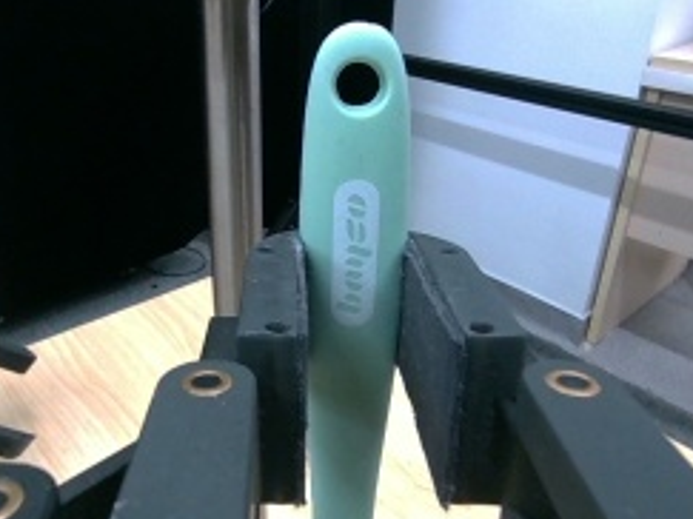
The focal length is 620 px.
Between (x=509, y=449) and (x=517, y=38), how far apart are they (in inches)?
63.69

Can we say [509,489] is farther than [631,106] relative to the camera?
No

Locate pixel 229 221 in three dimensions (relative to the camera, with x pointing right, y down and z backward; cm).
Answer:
(-4.1, -1.3, -21.3)

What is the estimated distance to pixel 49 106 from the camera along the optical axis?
1404 millimetres

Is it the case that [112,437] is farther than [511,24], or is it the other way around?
[511,24]

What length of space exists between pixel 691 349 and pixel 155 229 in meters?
1.51

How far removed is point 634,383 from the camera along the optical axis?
1579 mm

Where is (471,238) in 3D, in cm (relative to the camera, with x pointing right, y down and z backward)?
(36.4, -6.4, -186.0)

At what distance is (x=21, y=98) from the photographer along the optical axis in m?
1.34

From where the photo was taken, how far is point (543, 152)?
1599 mm

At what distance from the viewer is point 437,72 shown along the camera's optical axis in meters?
1.35

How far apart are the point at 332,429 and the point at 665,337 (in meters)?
1.85

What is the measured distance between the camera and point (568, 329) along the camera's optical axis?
1719 millimetres

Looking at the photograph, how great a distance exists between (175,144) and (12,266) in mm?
539

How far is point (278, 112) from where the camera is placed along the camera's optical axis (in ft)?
5.84

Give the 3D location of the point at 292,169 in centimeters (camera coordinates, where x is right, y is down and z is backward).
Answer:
(-17.1, -27.9, -191.0)

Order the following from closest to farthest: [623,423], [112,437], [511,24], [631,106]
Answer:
[623,423]
[112,437]
[631,106]
[511,24]

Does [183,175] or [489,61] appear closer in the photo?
[489,61]

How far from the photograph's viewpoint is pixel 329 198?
94mm

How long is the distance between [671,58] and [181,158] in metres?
1.23

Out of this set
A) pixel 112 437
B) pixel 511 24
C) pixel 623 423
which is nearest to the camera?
pixel 623 423

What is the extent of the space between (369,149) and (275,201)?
1857 millimetres

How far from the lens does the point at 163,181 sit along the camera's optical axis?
1731 mm
